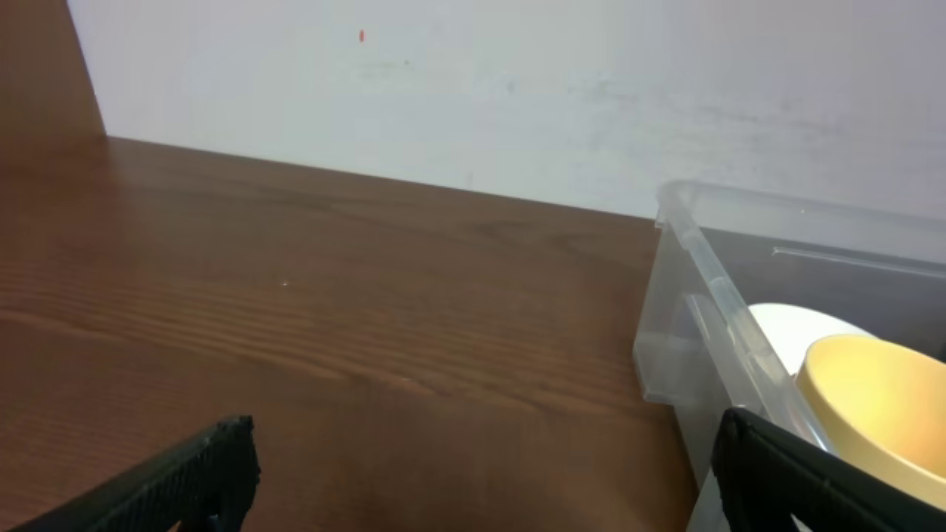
For alignment with the container @ <757, 249>, the direction of travel is right.
The gripper's remaining advance to be level with the container @ <757, 249> is 0.261m.
